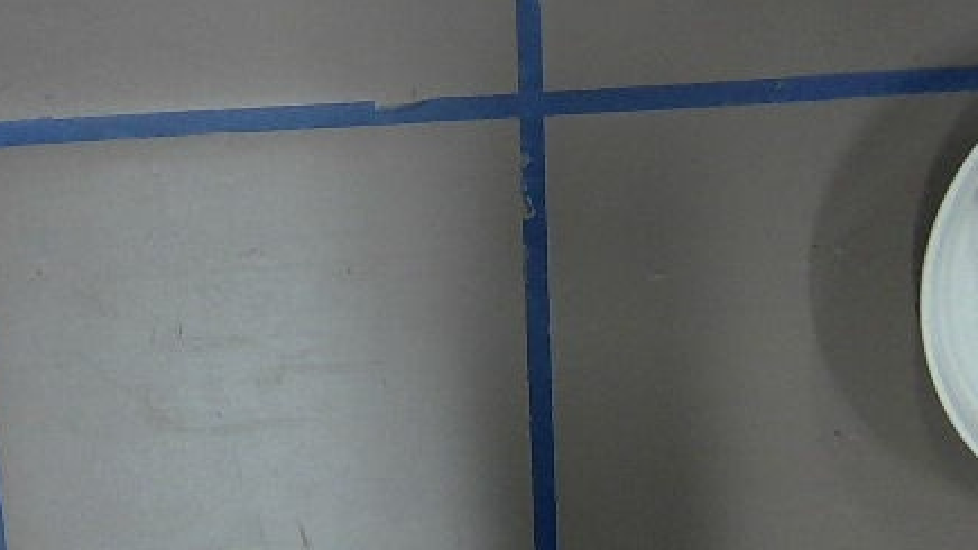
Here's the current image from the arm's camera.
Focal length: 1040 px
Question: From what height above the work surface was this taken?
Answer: 433 mm.

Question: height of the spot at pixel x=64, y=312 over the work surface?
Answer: 0 mm.

